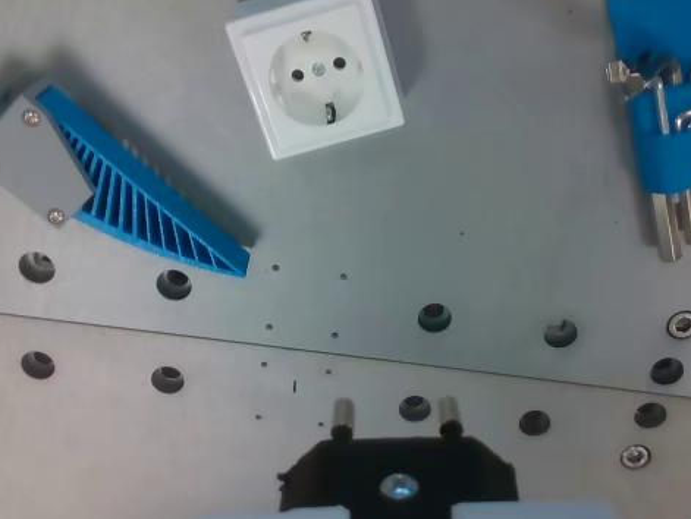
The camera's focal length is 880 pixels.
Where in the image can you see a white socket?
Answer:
<317, 65>
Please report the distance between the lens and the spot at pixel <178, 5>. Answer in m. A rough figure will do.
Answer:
0.40 m
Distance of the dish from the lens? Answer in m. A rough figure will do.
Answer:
not visible
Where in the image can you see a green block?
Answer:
not found
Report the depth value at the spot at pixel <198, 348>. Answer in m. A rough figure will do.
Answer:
0.49 m
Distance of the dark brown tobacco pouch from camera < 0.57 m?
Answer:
no dark brown tobacco pouch in view
